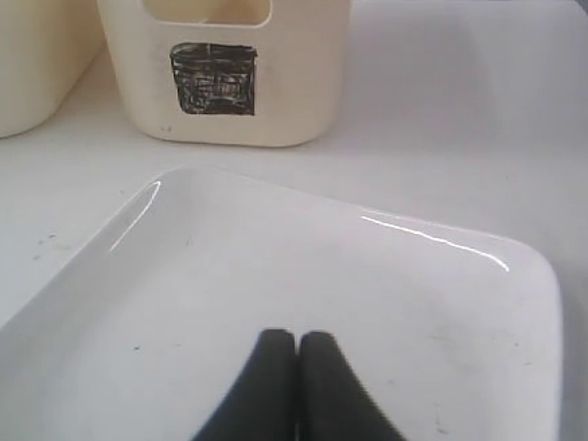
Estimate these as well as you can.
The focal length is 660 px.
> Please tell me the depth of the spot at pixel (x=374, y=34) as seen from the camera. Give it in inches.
25
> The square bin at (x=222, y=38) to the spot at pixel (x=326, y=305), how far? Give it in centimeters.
18
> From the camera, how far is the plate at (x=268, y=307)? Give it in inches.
14
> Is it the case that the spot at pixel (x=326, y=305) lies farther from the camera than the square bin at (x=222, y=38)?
no
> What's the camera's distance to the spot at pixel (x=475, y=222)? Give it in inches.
16
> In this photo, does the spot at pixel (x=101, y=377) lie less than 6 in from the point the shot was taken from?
no
